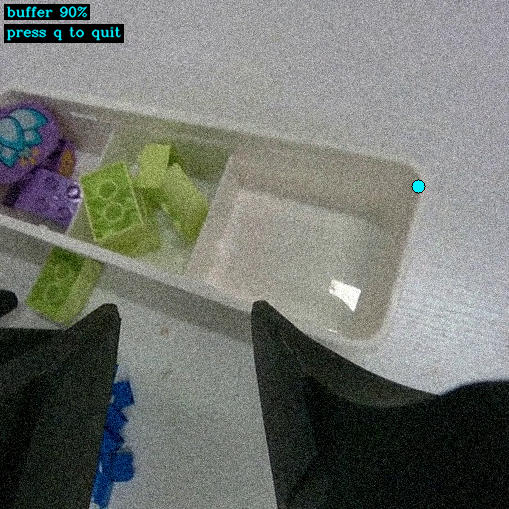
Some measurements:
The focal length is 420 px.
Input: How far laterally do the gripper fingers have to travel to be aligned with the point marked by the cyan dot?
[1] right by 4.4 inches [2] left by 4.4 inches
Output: [1] right by 4.4 inches
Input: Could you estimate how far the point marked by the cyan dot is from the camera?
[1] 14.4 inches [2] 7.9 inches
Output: [2] 7.9 inches
